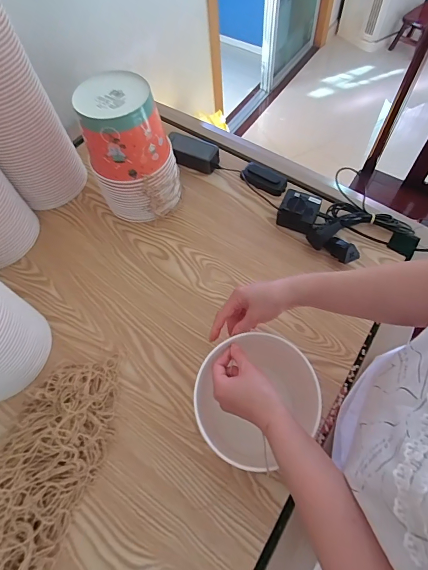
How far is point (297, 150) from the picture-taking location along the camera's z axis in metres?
2.074

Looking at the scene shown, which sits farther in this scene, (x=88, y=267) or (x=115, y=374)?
(x=88, y=267)

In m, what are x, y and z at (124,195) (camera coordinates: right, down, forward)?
(-0.174, -0.186, 0.698)

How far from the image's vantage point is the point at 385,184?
48.75 inches

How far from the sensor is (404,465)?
0.979 feet

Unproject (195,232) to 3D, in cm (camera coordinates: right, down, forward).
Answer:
(-3.6, -12.1, 75.5)

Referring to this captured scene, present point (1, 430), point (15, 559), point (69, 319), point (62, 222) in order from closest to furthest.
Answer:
point (15, 559), point (1, 430), point (69, 319), point (62, 222)

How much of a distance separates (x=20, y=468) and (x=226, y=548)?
301mm

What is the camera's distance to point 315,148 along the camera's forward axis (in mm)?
2101

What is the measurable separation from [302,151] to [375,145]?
98.9 centimetres

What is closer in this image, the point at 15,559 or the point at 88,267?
the point at 15,559

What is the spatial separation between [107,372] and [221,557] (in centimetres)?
30.4

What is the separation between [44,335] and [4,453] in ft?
0.558

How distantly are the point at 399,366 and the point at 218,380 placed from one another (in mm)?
215

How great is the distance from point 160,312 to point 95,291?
0.136m

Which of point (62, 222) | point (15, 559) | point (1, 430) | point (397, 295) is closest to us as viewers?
point (397, 295)

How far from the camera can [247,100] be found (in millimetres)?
2072

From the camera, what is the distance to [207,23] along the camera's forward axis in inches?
47.11

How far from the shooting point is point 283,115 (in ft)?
6.466

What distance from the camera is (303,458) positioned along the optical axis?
0.417m

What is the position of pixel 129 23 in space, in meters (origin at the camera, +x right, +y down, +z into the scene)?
(-0.307, -0.960, 1.188)

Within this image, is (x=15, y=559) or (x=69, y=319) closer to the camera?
(x=15, y=559)

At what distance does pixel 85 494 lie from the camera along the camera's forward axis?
0.573m
